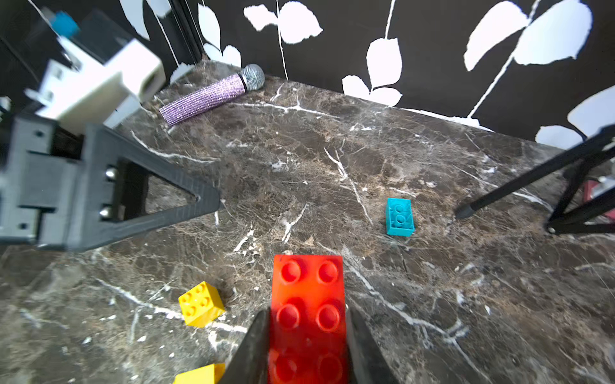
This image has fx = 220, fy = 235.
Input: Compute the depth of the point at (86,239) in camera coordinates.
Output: 11.6 centimeters.
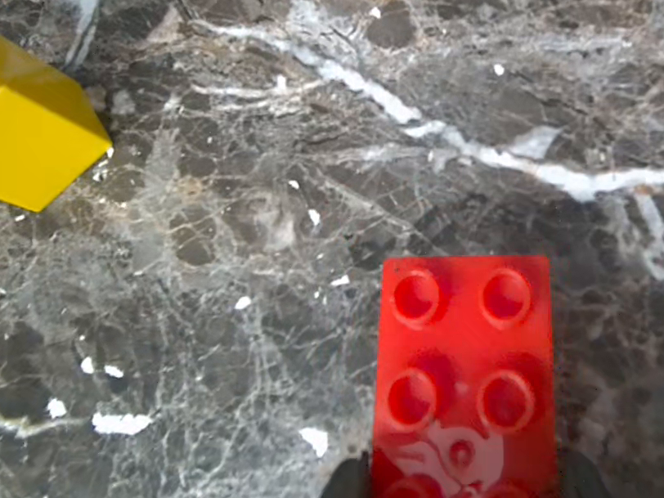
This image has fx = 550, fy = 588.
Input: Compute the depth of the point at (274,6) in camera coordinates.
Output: 18.8 centimeters.
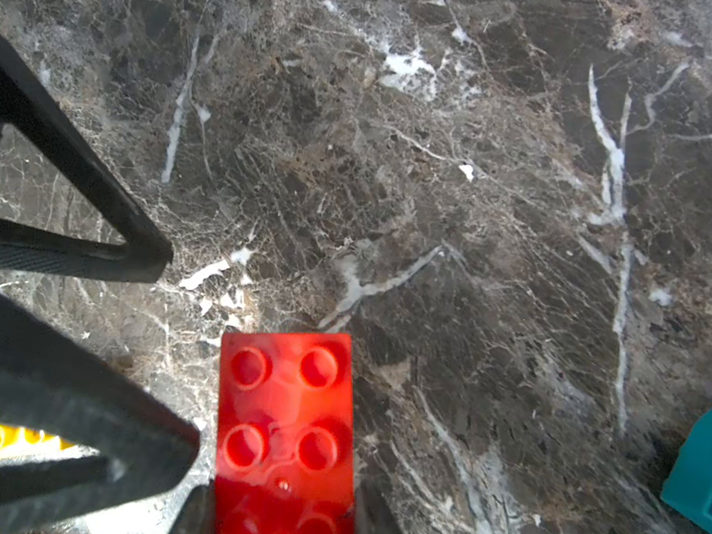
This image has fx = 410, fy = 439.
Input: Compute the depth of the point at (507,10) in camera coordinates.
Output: 24.5 centimeters.
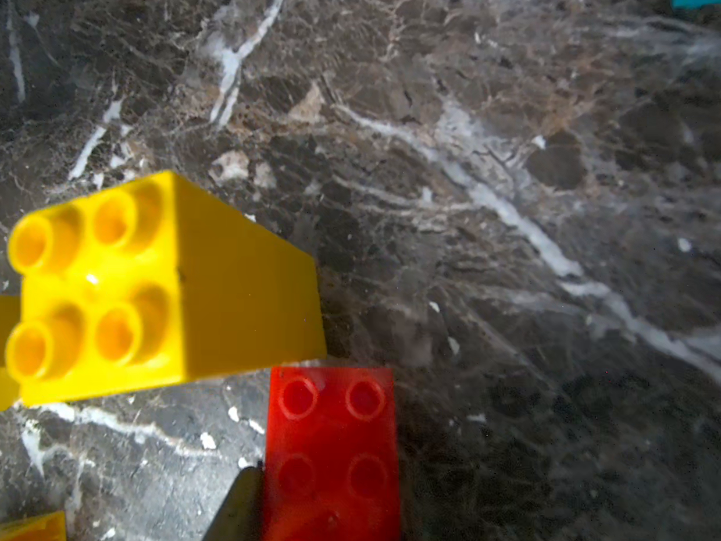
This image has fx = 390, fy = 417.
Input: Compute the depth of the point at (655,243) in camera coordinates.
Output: 11.8 centimeters.
